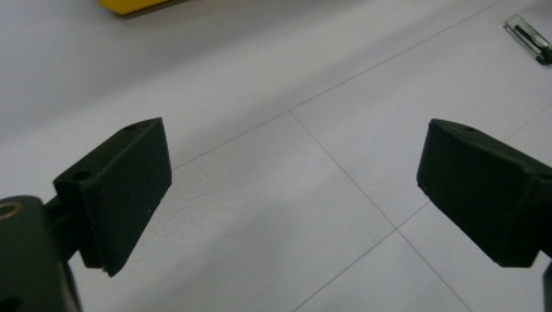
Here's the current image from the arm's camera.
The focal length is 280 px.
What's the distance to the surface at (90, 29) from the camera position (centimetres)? 21.6 centimetres
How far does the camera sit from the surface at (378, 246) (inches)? 5.4 inches
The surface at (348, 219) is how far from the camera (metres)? 0.143 metres
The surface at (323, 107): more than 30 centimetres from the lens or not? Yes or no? No
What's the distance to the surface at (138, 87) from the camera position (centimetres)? 18.6 centimetres
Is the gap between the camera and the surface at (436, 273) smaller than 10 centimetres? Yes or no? No
